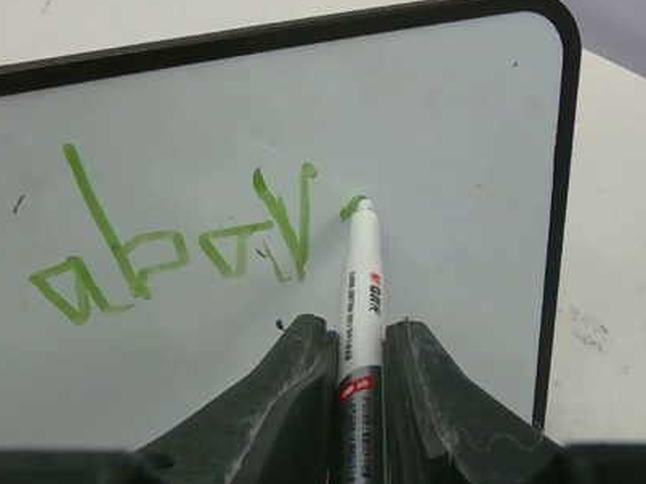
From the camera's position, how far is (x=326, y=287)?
0.201m

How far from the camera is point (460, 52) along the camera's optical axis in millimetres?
175

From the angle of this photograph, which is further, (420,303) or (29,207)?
(420,303)

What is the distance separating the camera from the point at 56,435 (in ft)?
0.674

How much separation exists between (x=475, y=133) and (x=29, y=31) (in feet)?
1.200

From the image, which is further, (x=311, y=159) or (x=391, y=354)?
(x=311, y=159)

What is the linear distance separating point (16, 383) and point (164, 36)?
1.032ft

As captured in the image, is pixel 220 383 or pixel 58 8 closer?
pixel 220 383

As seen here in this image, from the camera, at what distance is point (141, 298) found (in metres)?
0.188

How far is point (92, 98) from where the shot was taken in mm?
160

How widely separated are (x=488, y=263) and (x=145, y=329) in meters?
0.101

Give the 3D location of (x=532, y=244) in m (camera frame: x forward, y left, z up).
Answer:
(0.207, -0.064, -0.001)

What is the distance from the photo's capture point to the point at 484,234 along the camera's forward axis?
20.3 centimetres

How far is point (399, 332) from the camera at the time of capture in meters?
0.128

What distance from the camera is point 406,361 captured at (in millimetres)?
110

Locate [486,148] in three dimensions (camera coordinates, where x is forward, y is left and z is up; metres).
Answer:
(0.190, -0.045, 0.026)

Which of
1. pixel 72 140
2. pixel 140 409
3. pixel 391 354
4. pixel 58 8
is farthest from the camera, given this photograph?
pixel 58 8

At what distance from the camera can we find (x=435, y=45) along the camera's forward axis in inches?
6.81

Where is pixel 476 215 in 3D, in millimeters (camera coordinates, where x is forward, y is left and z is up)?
(200, -45, 8)

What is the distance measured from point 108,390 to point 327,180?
87mm

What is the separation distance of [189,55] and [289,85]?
24 millimetres

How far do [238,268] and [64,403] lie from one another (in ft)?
0.206

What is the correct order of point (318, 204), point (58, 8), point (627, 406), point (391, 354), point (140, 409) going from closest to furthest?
point (391, 354) → point (318, 204) → point (140, 409) → point (627, 406) → point (58, 8)
